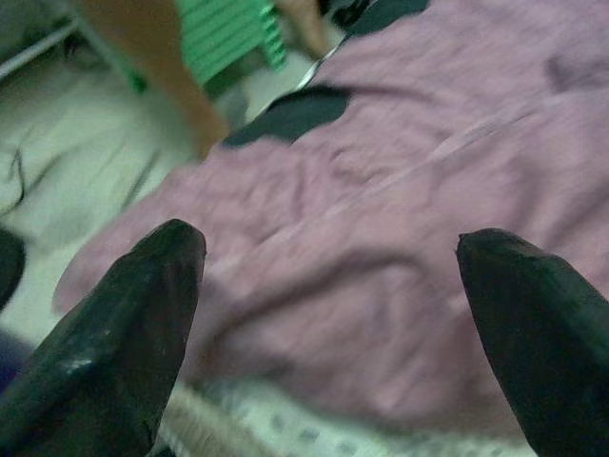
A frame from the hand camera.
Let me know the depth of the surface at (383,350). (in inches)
5.0 in

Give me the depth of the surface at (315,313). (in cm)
13.1 cm

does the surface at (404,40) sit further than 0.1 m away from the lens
yes

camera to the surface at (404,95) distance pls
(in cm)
23.9 cm

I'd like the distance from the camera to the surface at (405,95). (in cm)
23.9 cm

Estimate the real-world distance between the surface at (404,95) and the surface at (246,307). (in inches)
6.8 in

